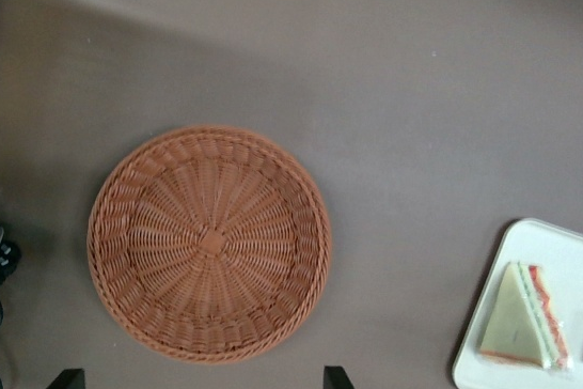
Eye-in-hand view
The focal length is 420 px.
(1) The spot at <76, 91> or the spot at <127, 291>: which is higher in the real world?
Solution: The spot at <127, 291>.
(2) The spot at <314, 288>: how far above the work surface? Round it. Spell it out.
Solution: Five centimetres.
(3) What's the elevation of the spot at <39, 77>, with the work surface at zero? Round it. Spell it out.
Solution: Zero centimetres.
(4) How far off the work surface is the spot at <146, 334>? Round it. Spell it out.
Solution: Four centimetres.
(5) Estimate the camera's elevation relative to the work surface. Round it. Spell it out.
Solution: Fifty-five centimetres.
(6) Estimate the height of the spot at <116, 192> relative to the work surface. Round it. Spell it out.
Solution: Four centimetres.
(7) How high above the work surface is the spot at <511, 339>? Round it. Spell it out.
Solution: Five centimetres.
